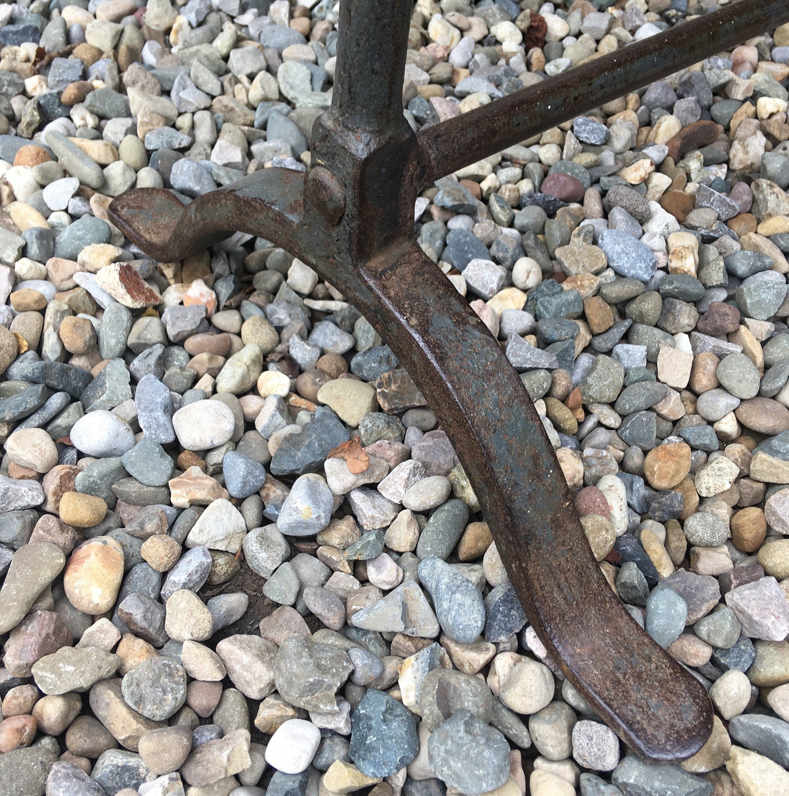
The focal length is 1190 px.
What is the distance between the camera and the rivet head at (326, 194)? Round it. 46 cm
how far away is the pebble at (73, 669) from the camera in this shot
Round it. 46 cm
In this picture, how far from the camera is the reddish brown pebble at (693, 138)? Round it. 71 cm
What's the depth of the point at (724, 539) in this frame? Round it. 51 cm
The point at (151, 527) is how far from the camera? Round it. 51 cm
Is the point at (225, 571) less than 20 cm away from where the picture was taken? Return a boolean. False
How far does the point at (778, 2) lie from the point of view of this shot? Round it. 57 cm
